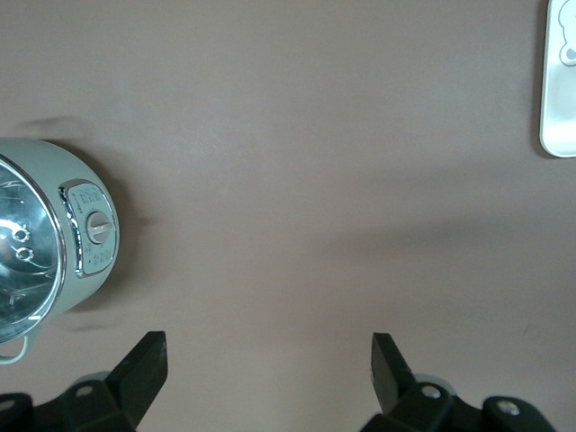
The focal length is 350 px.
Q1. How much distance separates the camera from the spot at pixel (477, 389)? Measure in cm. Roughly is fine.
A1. 54

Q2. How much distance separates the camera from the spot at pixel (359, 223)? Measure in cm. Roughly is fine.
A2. 50

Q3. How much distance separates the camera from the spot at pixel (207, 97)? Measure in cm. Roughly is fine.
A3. 48

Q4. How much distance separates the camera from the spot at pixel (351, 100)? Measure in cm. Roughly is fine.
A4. 47

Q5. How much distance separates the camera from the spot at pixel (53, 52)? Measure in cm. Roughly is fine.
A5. 47

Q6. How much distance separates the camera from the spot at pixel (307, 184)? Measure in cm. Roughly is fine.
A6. 49

